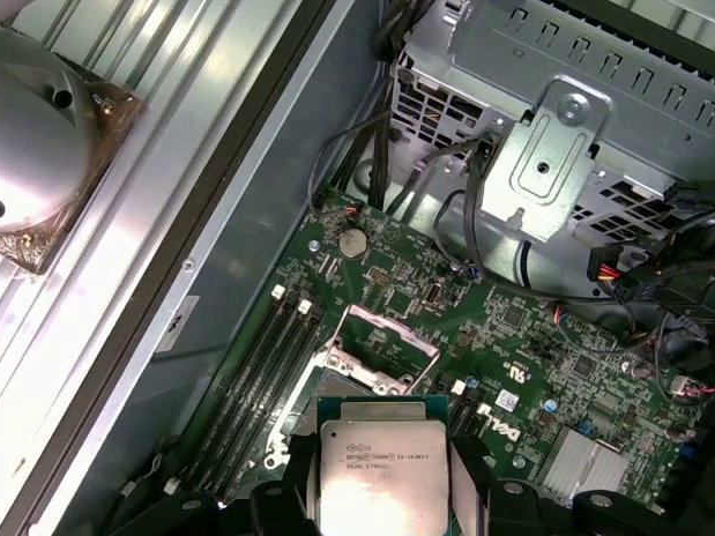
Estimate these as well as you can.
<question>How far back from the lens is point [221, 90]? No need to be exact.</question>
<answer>37 cm</answer>
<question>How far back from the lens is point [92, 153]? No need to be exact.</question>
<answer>35 cm</answer>
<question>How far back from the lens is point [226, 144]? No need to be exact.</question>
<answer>18 cm</answer>
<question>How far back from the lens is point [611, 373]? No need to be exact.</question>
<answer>31 cm</answer>
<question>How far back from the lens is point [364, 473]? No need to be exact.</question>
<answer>15 cm</answer>
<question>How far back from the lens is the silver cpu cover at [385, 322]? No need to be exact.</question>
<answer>32 cm</answer>
